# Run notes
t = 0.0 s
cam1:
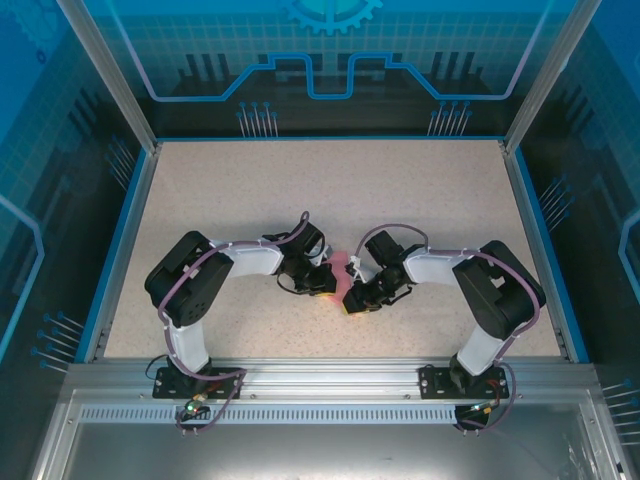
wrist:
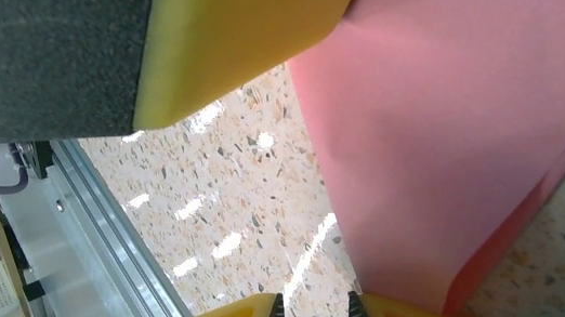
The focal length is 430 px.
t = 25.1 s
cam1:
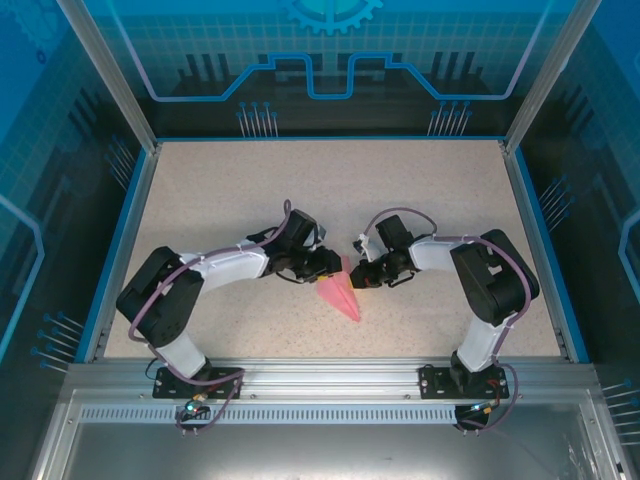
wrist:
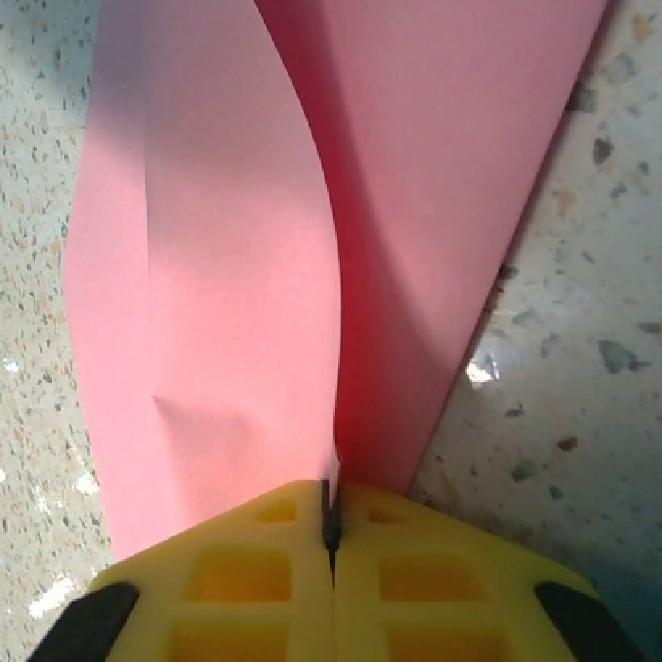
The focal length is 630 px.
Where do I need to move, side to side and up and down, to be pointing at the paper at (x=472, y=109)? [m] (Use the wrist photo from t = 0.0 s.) Right: 0.024 meters / up: 0.050 meters.
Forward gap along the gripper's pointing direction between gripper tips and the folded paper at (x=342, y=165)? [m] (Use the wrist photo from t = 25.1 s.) 0.012 meters.
